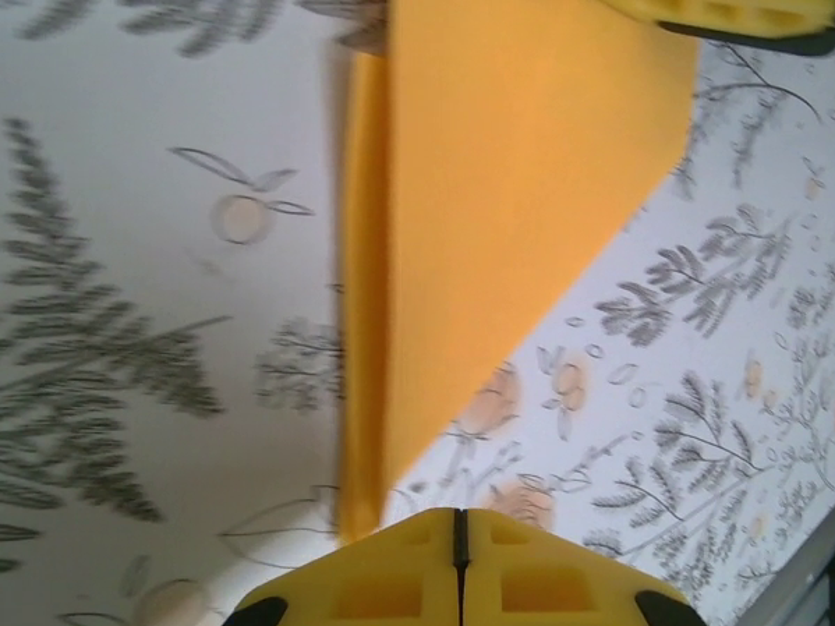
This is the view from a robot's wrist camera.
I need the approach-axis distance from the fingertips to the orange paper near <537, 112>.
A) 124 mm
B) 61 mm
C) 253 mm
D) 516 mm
B)

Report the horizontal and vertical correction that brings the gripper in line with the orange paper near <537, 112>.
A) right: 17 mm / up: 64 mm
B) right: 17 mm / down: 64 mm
A)

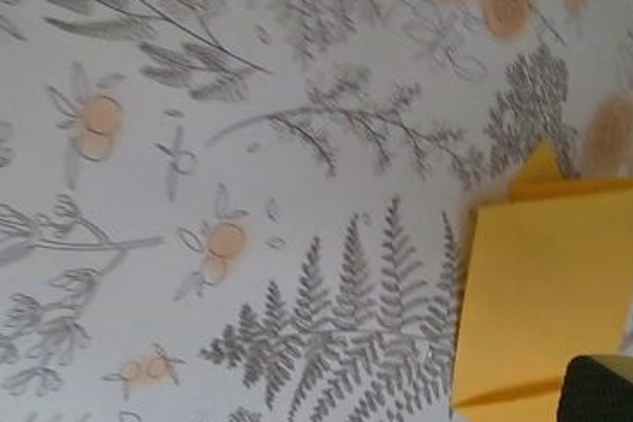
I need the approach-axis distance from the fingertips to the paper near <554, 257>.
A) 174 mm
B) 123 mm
A)

